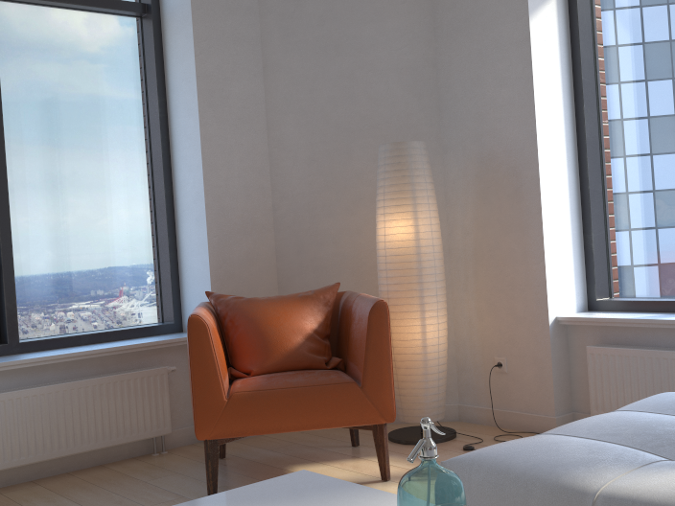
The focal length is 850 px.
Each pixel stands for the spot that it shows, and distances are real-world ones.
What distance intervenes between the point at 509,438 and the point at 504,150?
1.49 m

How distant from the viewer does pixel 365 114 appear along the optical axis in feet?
15.9

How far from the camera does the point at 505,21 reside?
443 centimetres

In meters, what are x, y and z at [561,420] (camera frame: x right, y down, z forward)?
(1.14, 0.85, 4.35)

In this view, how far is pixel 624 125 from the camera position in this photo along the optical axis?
4.47m

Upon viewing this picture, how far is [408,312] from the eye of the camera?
14.2ft

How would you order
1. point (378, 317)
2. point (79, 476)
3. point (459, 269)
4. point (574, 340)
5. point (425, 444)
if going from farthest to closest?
point (459, 269), point (574, 340), point (79, 476), point (378, 317), point (425, 444)

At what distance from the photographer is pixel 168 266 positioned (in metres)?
4.87

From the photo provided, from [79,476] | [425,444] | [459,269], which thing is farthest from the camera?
[459,269]

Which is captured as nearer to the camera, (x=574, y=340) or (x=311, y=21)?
(x=574, y=340)

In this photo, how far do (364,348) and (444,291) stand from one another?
89cm

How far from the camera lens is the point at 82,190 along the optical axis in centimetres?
467

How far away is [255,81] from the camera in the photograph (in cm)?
487

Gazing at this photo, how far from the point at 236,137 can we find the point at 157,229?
2.37 ft

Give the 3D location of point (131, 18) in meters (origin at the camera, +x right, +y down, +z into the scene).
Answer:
(-1.19, -1.36, 4.89)

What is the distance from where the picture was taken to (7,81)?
4420 millimetres

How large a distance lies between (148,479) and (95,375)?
67cm

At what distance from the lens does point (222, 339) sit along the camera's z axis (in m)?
4.08

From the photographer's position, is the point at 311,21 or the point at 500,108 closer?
the point at 500,108

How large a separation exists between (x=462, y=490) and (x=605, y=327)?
2895 millimetres

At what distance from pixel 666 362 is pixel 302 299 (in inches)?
66.9

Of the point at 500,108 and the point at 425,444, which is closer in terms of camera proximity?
the point at 425,444

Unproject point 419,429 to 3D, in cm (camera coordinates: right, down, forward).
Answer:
(44, 95, 458)
